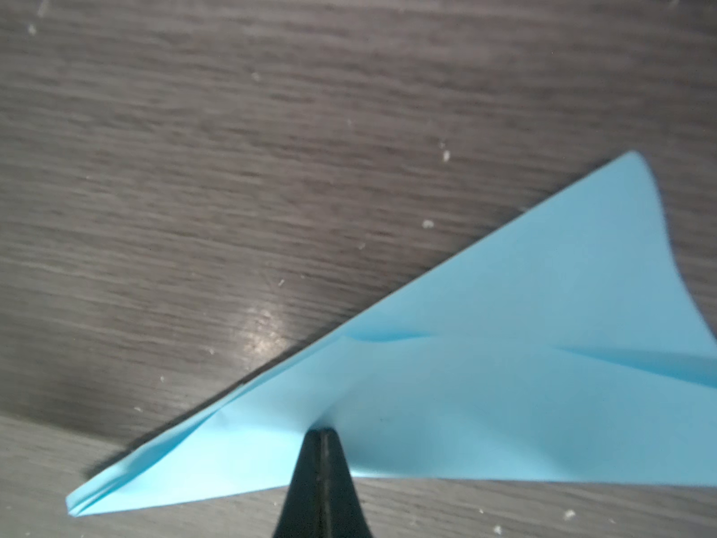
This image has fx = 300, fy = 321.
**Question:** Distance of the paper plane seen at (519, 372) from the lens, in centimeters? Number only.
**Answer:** 8.3

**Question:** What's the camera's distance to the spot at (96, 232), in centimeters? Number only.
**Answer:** 7.6

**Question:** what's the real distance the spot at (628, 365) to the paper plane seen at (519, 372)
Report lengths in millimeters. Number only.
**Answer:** 24

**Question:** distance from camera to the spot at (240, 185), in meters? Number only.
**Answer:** 0.072

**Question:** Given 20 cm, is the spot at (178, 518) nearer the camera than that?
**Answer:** yes

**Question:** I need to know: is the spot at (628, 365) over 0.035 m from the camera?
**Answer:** yes

